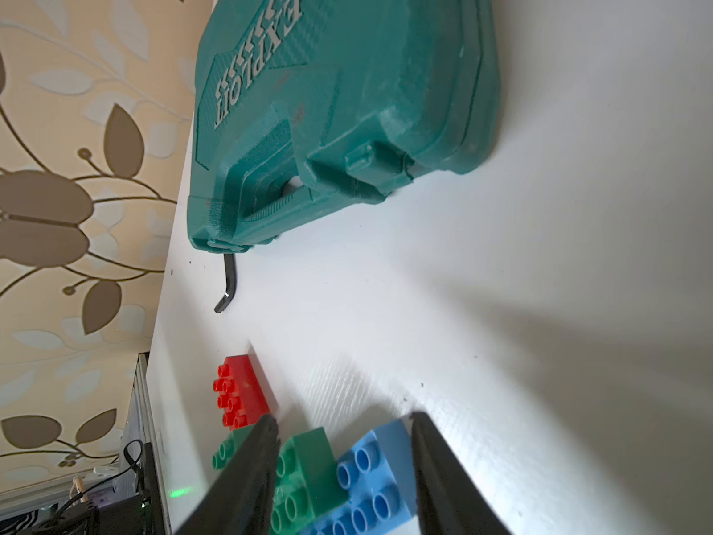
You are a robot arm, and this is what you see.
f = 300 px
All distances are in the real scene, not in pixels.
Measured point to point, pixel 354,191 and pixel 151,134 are 21.1 inches apart.
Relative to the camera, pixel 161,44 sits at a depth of 18.1 inches.
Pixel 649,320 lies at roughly 3.5 inches from the camera.
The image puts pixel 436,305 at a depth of 5.2 inches.
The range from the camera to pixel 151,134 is 19.4 inches.
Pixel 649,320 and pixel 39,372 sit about 32.3 inches from each other.
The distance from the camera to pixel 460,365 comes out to 4.9 inches.
